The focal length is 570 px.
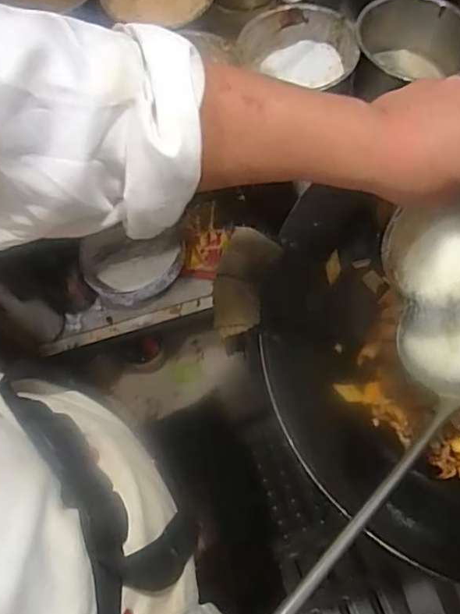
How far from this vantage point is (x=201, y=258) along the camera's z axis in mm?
1085

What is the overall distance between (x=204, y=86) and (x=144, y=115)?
0.042 metres

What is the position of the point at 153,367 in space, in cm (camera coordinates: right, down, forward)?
(-19.2, 16.2, 150.6)

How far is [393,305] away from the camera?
0.600 m

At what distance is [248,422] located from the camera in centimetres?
139.7

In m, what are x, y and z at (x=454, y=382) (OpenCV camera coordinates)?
(0.214, 0.072, 0.520)

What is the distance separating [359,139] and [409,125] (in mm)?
39

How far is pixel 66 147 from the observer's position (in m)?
0.292

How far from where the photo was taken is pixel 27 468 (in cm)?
30.3

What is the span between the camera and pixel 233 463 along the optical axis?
4.532 ft

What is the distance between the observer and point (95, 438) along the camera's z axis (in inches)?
14.85

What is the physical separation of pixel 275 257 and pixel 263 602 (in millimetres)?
1009

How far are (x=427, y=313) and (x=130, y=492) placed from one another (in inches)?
12.02

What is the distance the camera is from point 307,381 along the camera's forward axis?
1.799 feet

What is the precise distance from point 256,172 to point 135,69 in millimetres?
87

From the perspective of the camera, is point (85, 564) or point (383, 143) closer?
point (85, 564)

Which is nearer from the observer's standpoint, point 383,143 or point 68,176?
point 68,176

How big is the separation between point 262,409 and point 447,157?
1.117 meters

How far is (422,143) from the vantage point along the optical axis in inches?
13.65

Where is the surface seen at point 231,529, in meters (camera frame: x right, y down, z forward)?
(0.013, 0.527, 1.332)
